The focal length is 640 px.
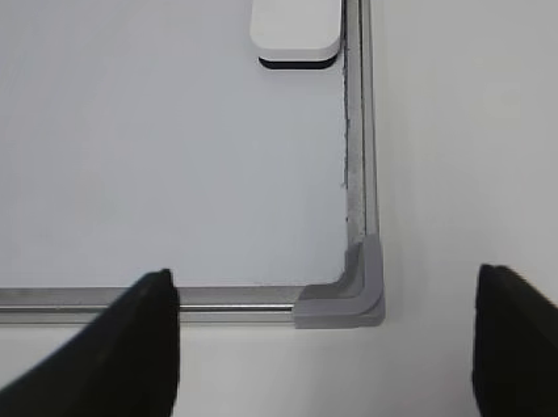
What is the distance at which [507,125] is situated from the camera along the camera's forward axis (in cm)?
40.1

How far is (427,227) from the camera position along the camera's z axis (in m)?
0.37

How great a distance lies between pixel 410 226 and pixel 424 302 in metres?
0.05

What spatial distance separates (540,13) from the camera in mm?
451

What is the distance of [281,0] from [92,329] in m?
0.42

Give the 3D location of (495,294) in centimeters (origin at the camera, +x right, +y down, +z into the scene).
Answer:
(3.5, 1.4, 10.3)

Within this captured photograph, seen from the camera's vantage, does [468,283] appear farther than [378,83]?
No

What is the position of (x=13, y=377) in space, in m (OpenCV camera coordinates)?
(-0.136, 0.087, 0.351)

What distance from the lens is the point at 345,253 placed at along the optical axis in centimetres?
35.7

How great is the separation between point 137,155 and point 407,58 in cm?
19.5

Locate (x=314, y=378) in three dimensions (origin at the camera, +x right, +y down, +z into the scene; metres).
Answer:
(0.018, 0.086, 0.332)

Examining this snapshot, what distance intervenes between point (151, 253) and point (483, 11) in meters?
0.29

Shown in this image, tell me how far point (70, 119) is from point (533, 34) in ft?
1.06

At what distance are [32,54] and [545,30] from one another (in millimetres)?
367

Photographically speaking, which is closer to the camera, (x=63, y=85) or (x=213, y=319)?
(x=213, y=319)

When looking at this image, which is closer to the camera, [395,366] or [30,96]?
[395,366]

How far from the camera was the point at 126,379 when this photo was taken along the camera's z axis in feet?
0.32

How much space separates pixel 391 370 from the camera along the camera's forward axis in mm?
329

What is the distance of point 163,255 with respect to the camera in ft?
1.23

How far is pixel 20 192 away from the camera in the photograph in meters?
0.41

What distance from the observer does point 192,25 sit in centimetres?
47.6
